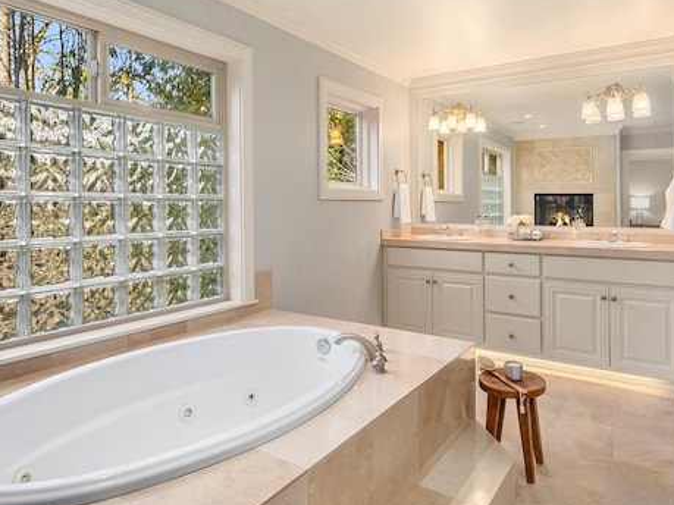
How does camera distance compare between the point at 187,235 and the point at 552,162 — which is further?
the point at 552,162

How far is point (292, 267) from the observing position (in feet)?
10.0

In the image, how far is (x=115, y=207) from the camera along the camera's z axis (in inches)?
92.3

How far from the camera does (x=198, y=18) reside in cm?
247

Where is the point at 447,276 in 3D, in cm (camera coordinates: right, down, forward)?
(85, 18, 357)

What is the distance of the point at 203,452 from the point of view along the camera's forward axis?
1240mm

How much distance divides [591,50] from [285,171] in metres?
2.28

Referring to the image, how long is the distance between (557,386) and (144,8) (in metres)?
3.11

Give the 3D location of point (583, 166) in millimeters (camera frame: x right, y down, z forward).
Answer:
(1862, -649, 3406)

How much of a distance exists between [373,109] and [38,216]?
2.46 metres

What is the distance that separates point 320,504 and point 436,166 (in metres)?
3.41

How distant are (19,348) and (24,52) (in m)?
1.16

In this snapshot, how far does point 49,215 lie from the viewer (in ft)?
6.90

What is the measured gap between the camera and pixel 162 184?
251 centimetres

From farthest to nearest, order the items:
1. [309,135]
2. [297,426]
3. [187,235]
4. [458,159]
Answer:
[458,159] > [309,135] > [187,235] > [297,426]

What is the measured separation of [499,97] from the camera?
371cm

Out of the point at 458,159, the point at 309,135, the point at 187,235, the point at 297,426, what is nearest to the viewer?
the point at 297,426

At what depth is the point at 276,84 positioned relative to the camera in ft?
9.54

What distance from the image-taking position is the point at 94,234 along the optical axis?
226 cm

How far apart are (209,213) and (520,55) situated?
243 centimetres

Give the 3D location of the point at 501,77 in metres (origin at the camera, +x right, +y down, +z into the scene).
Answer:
(1.29, -1.37, 3.59)

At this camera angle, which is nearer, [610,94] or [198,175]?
[198,175]
